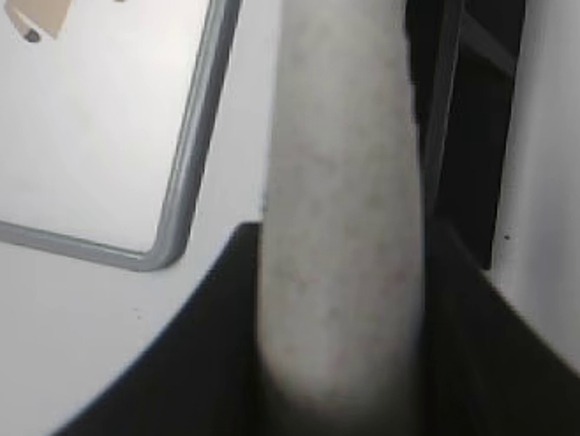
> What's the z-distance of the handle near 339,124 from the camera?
9.4 centimetres.
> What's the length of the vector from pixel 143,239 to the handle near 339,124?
26.4 centimetres.
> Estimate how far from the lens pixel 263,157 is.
34.5 centimetres.
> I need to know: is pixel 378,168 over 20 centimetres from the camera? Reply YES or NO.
NO.
